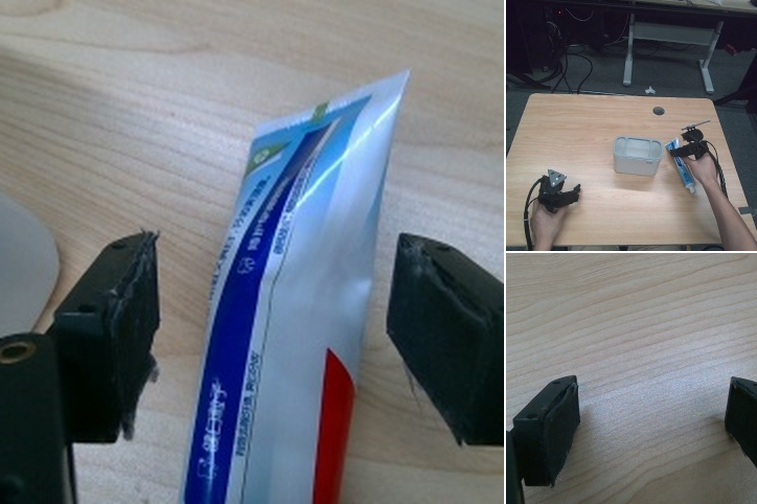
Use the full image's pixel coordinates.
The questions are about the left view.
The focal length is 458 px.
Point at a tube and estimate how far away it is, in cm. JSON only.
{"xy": [286, 315], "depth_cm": 11.3}
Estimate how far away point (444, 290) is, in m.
0.08
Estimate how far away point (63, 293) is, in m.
0.15
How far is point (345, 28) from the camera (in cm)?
16.5
